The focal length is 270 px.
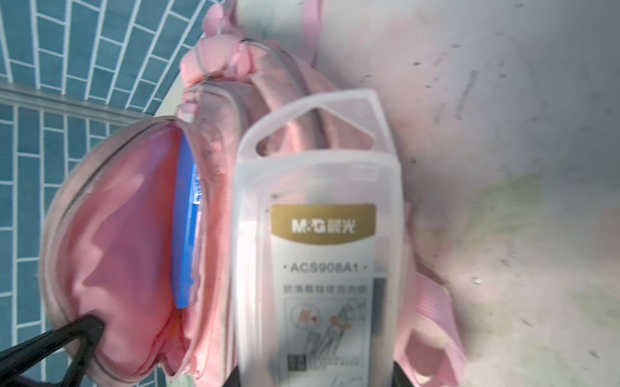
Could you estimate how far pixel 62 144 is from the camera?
671 mm

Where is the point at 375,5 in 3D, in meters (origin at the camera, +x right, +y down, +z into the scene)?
(0.054, -0.145, 0.241)

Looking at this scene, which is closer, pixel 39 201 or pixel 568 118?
pixel 568 118

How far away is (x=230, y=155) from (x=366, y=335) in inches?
6.42

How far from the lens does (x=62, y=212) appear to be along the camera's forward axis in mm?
184

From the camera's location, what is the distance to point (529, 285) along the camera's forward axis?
0.148 m

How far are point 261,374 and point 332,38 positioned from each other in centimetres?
27.9

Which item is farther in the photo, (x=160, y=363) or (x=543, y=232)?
(x=160, y=363)

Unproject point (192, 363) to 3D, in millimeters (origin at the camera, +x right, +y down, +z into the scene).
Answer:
(-99, 133, 214)

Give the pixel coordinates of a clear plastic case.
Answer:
(322, 262)

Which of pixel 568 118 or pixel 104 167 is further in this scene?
pixel 104 167

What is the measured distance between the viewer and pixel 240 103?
21.7 centimetres

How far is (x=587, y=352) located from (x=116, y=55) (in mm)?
776

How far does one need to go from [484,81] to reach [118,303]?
303 mm

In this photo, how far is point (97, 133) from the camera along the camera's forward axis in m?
0.725

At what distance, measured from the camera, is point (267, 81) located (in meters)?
0.229

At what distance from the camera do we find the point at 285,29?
33.1 cm

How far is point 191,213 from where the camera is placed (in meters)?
0.208
